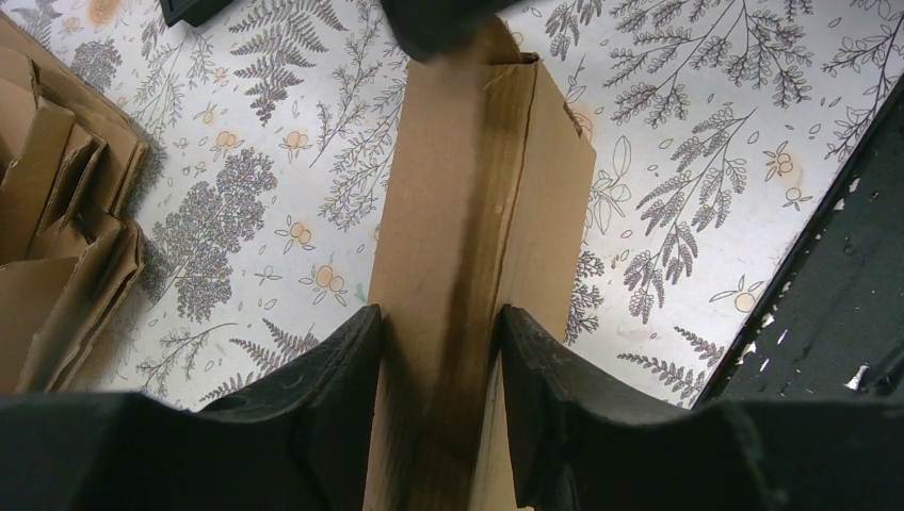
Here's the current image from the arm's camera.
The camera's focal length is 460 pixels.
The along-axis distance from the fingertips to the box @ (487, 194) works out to 2.0cm.
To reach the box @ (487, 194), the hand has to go right.
